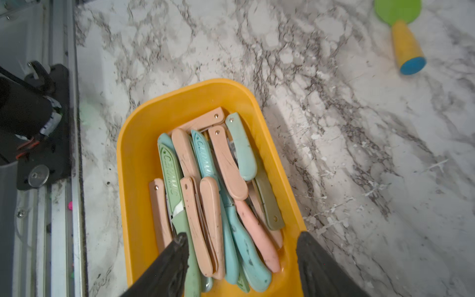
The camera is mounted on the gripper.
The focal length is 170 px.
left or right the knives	left
